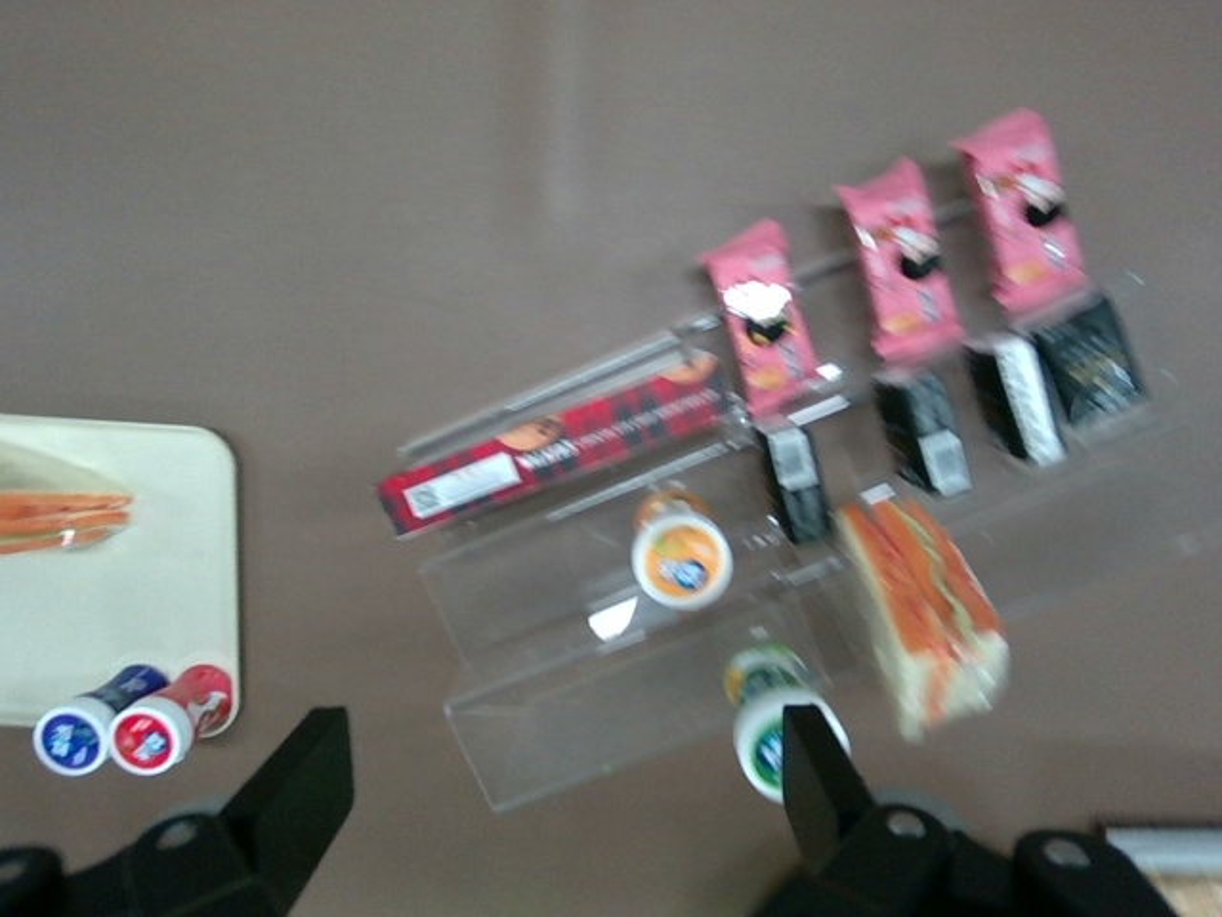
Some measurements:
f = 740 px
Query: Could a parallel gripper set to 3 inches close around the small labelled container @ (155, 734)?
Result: yes
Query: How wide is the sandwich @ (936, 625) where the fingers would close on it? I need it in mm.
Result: 58
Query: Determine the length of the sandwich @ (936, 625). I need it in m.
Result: 0.119
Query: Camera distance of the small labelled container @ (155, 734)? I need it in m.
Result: 0.545
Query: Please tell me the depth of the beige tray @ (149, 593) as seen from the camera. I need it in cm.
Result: 61.6
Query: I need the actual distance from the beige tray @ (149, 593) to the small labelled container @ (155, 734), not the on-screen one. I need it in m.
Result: 0.128
